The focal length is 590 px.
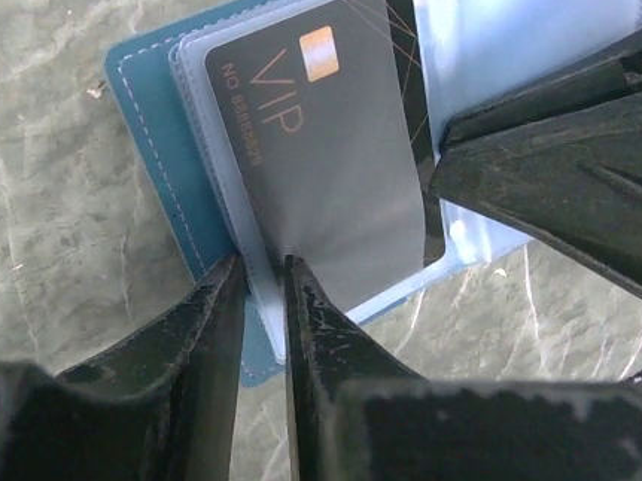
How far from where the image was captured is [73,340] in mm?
143

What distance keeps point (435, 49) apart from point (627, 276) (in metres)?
0.071

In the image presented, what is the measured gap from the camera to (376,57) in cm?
13.7

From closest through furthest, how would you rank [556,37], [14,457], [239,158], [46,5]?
[14,457] < [46,5] < [239,158] < [556,37]

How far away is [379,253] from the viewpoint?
162 millimetres

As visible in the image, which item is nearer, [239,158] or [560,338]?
[239,158]

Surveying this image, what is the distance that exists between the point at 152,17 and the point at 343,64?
0.044m

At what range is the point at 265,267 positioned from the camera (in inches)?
5.85

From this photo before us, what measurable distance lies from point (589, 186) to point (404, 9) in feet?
0.196

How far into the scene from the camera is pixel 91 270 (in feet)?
0.453

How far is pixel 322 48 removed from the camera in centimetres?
12.9

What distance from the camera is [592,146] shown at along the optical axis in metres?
0.130

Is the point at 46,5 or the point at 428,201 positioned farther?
the point at 428,201

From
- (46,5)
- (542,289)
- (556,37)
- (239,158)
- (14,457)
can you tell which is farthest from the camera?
(542,289)

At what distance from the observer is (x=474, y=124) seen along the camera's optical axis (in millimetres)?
155

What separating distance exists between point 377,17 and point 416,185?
46mm

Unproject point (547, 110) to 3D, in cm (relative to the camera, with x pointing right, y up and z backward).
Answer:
(5.7, 3.3, -14.8)

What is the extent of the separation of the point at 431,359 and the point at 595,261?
0.079m

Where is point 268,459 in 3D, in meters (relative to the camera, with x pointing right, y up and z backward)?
(-0.017, -0.070, -0.192)

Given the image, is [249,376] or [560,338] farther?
[560,338]

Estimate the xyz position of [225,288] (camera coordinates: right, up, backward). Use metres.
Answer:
(-0.020, -0.010, -0.122)

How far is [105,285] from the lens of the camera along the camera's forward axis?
14.1 cm

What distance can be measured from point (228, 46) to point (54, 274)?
0.219 feet
